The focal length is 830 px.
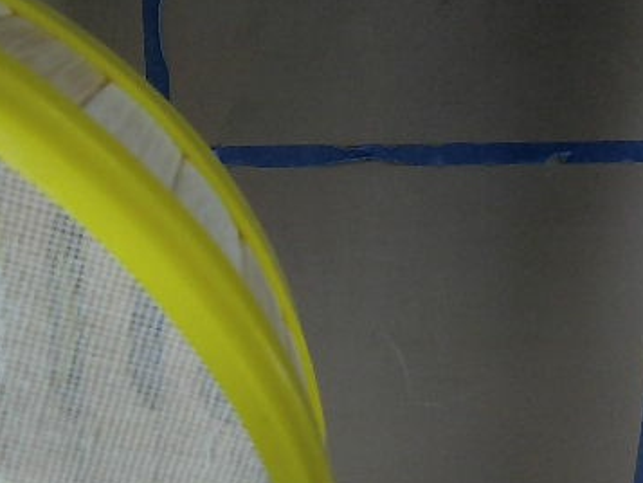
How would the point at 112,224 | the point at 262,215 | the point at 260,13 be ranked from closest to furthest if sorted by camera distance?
1. the point at 112,224
2. the point at 260,13
3. the point at 262,215

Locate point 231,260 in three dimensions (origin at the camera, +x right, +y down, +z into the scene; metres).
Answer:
(-0.012, 0.003, 0.115)

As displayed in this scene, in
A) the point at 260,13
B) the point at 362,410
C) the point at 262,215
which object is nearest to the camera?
the point at 260,13

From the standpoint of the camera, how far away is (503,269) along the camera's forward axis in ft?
1.302

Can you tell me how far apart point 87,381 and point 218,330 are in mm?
111

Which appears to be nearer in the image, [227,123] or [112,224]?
[112,224]

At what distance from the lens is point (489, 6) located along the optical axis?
1.195ft

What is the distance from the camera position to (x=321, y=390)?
40.5 cm

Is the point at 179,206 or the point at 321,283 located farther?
the point at 321,283

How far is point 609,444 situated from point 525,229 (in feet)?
0.402

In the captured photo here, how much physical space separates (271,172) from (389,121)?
0.188 ft

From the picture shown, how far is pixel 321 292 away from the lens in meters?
0.392

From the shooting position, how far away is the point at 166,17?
35.3cm

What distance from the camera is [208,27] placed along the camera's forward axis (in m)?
0.356

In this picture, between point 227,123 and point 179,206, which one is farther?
point 227,123

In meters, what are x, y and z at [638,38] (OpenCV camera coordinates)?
(0.138, -0.088, 0.374)

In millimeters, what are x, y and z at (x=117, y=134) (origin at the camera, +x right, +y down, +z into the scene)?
(-27, -14, 109)

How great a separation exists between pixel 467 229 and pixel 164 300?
29.7cm

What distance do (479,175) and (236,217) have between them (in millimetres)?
226

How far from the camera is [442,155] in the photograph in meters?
0.380

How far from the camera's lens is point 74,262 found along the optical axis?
0.159 m

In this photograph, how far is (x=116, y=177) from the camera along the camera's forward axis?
10.2 centimetres
